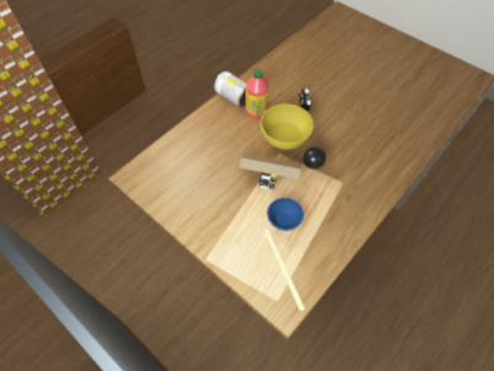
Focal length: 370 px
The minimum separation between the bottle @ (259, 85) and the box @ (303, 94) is 4.4 inches.
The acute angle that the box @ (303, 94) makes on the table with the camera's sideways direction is 88 degrees.
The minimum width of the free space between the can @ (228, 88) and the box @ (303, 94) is 6.2 inches.
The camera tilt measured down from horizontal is 57 degrees.
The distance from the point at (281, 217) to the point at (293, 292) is 8.3 inches.
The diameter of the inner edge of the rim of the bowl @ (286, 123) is 6.0 inches.
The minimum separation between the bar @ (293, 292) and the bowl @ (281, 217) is 0.8 inches.
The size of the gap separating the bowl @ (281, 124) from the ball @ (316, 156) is 1.0 inches.
